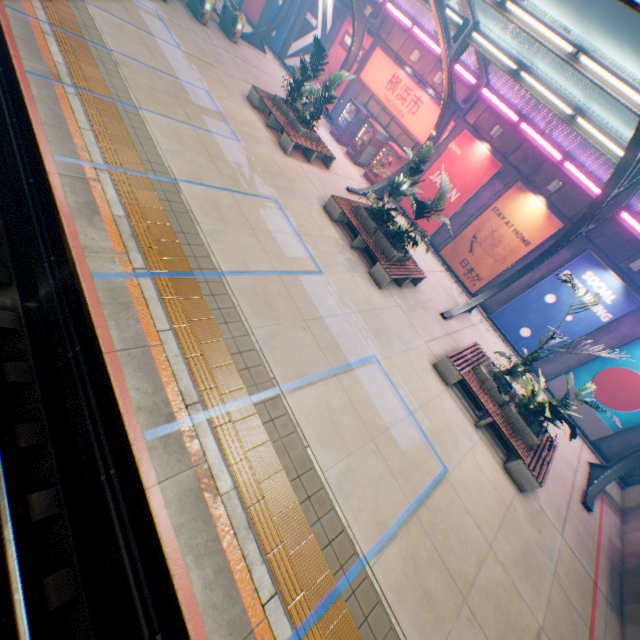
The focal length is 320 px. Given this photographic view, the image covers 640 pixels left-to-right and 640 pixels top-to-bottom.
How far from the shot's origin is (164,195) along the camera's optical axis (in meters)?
7.42

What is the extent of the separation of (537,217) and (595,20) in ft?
90.6

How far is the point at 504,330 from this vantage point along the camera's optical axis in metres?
14.5

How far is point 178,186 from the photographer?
7.91 metres

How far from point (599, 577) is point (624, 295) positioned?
9.15 m

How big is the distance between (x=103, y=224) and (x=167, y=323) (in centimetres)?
238

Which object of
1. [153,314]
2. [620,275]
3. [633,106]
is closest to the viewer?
[153,314]

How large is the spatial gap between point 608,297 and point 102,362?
15851 mm

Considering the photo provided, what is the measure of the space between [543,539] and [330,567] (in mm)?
6429

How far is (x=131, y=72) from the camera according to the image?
9.85m

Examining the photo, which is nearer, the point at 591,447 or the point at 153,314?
the point at 153,314

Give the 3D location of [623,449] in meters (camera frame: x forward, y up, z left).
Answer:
(12.27, -4.96, -11.63)

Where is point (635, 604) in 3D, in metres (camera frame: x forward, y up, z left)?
(7.86, -6.98, -7.75)

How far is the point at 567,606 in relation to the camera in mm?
6949

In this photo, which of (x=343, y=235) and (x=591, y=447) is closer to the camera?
(x=343, y=235)

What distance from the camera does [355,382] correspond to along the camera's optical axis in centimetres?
732

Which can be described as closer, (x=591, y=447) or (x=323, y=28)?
(x=591, y=447)

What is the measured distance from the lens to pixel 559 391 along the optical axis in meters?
13.3

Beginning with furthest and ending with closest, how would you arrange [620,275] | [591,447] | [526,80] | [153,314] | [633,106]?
[591,447] > [620,275] > [526,80] > [633,106] > [153,314]

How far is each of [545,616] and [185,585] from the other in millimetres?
7272

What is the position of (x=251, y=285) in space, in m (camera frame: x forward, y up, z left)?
(7.26, 0.78, 1.55)

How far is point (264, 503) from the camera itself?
4.68m

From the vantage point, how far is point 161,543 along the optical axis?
3811 mm
